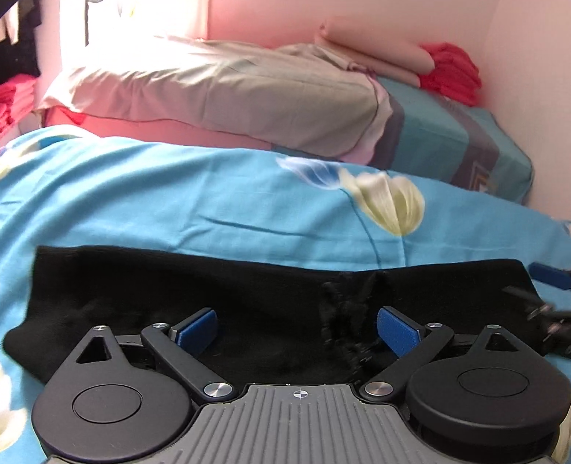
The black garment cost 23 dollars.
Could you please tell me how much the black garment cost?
The black garment cost 23 dollars.
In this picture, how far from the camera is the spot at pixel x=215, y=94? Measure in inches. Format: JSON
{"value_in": 24.6}
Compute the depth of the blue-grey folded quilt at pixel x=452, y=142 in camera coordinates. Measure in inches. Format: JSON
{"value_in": 27.7}
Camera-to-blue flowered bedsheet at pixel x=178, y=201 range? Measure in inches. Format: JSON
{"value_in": 10.3}
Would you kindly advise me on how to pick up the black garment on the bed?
Please pinch a raised fold of the fabric gently and lift it slowly so that it doesn't drag the bedsheet along.
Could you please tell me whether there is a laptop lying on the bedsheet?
No, there is no laptop on the bedsheet.
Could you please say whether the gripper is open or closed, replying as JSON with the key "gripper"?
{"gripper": "open"}
